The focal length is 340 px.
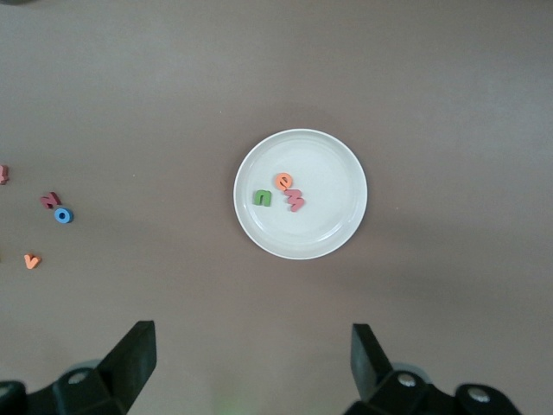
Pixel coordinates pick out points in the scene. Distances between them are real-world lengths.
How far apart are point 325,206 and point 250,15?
29.5 cm

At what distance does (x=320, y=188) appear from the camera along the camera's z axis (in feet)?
1.682

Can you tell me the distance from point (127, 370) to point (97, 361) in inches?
23.80

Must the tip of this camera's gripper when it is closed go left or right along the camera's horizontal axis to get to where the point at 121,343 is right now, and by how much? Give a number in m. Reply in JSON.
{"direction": "left", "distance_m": 0.049}

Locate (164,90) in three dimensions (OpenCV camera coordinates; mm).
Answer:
(-169, -176, 493)

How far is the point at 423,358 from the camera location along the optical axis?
579 mm

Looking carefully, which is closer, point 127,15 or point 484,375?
point 127,15

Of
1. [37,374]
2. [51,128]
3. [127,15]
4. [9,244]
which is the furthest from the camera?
[37,374]

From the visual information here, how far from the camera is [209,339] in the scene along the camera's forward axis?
59.0 cm

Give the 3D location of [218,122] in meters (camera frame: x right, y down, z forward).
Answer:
(-0.091, -0.130, 0.501)

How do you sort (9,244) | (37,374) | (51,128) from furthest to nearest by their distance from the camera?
(37,374) > (9,244) > (51,128)

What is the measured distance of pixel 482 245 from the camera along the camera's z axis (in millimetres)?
529

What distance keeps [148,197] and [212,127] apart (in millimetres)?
153

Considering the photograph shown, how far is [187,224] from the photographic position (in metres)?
0.541

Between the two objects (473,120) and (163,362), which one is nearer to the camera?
(473,120)

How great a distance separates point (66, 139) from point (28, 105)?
2.83 inches

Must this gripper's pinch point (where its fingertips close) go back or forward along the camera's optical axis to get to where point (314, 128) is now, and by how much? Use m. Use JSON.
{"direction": "forward", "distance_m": 0.334}

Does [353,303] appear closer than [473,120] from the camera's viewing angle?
No

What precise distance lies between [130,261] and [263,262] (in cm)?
22.5

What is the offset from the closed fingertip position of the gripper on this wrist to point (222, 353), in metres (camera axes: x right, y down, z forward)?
(-0.090, 0.198, 0.432)

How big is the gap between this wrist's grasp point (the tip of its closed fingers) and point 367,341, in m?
0.058

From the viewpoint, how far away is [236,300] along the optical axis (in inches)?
22.45

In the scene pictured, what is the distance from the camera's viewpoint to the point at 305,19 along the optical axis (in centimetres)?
46.3

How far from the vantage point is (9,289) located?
1.914 feet

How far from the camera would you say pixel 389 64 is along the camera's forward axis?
0.472 meters

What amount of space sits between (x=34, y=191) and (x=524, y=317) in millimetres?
835

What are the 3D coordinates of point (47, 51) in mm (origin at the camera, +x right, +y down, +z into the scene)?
(-340, -232, 487)
